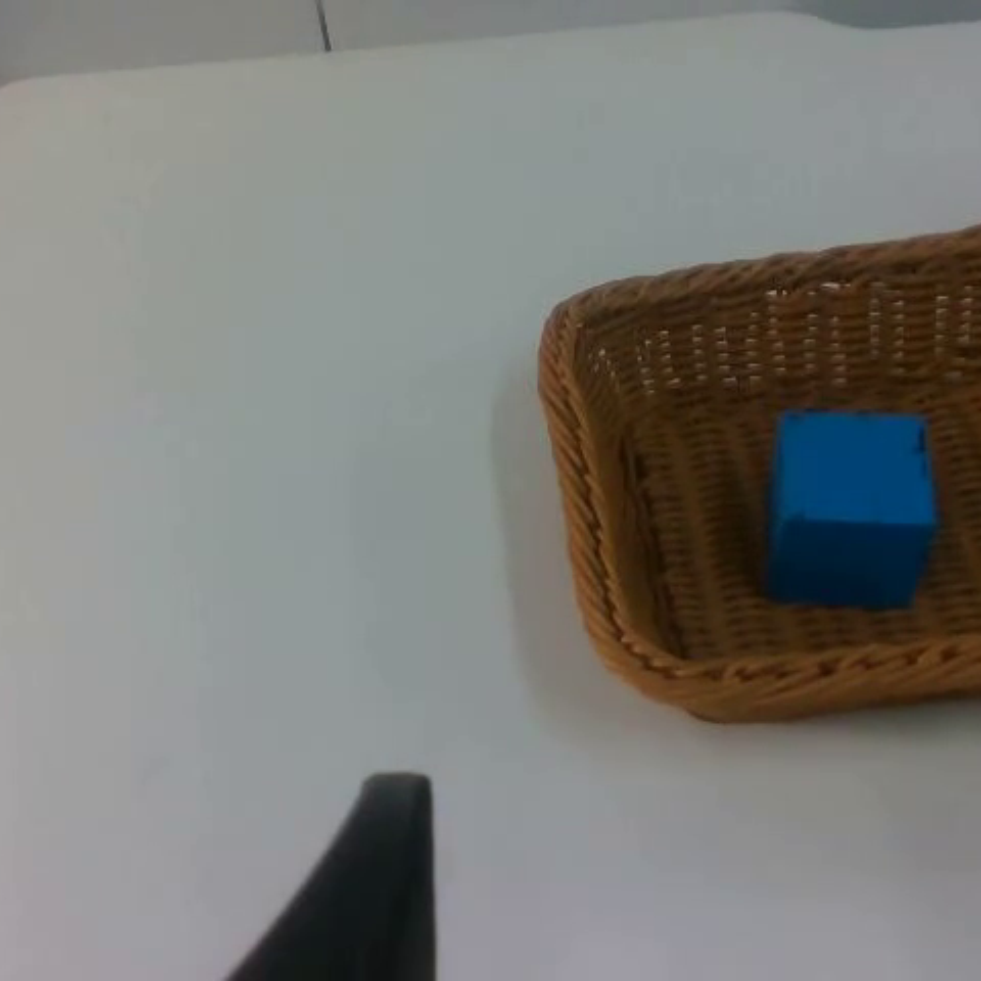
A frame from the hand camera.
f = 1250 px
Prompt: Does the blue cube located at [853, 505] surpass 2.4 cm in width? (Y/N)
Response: Y

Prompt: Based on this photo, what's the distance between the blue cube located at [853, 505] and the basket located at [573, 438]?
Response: 9.8 cm

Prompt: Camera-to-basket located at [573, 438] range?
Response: 44.8 cm

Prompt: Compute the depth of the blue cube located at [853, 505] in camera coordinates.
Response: 42.1 cm

